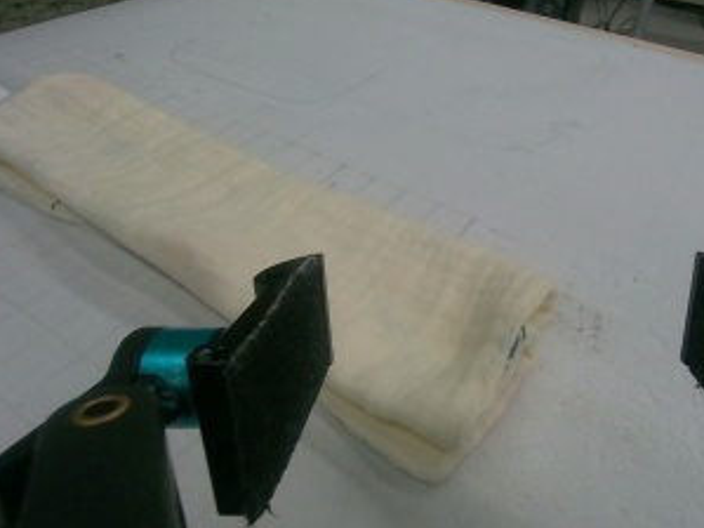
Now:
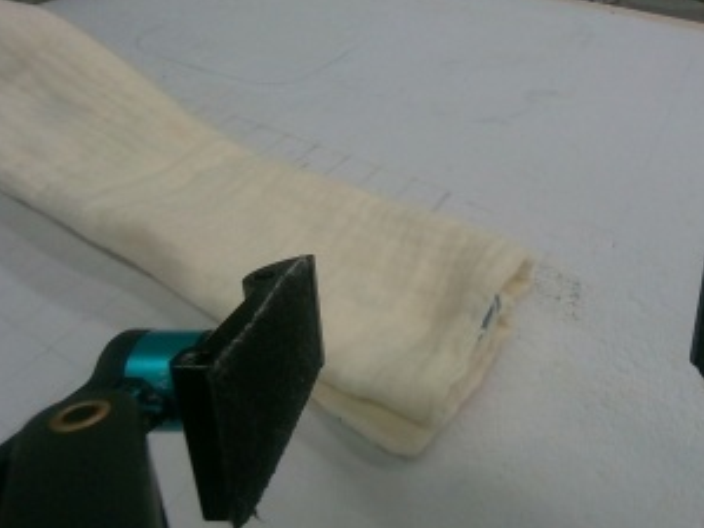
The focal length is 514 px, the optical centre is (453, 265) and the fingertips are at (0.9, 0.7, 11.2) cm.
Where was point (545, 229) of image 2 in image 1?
[567, 260]
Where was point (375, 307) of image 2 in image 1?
[402, 331]
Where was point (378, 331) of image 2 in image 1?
[406, 355]
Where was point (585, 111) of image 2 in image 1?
[607, 144]
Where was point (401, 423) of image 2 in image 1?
[426, 448]
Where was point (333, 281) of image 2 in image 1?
[361, 303]
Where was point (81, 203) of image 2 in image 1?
[124, 211]
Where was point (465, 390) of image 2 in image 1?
[489, 418]
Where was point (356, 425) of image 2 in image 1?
[381, 447]
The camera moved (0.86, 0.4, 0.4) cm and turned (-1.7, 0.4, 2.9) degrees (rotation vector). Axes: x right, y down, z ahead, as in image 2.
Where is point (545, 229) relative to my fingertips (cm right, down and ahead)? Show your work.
Match in image 1: (567, 260)
Lens distortion: small
Without the rotation = (567, 260) rotated by (1.7, -0.4, -2.9) degrees = (563, 239)
Disparity in x = 563 - 545 = 18 px
Pixels from centre = 563 - 453 = 110 px
Depth = (focal length * move right - pixels from centre * move ahead) / disparity = (514 * 0.86 - 110 * 0.4) / 18 = (442.04 - 44) / 18 = 398.04 / 18 = 22.1 cm
Right of the camera = (x - centre x) * depth / focal length = (545 - 453) * 22.1 / 514 = 4.0 cm
Down from the camera = (y - centre y) * depth / focal length = (229 - 265) * 22.1 / 514 = -1.5 cm
Offset = (right, down, depth) - fingertips = (4.0, -1.5, 22.1) - (0.9, 0.7, 11.2) = (3.1, -2.2, 10.9) cm
Would closing now pinch that exact spot? no
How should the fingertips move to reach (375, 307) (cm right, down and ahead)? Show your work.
Match in image 1: (402, 331)
Lens distortion: small
Without the rotation = (402, 331) rotated by (1.7, -0.4, -2.9) degrees = (402, 318)
Disparity in x = 402 - 375 = 27 px
Pixels from centre = 402 - 453 = -51 px
Depth = (focal length * move right - pixels from centre * move ahead) / disparity = (514 * 0.86 - (-51) * 0.4) / 27 = (442.04 - (-20.4)) / 27 = 462.44 / 27 = 17.1 cm
Right of the camera = (x - centre x) * depth / focal length = (375 - 453) * 17.1 / 514 = -2.6 cm
Down from the camera = (y - centre y) * depth / focal length = (307 - 265) * 17.1 / 514 = 1.4 cm
Offset = (right, down, depth) - fingertips = (-2.6, 1.4, 17.1) - (0.9, 0.7, 11.2) = (-3.5, 0.7, 5.9) cm
Would closing now pinch that exact spot? no
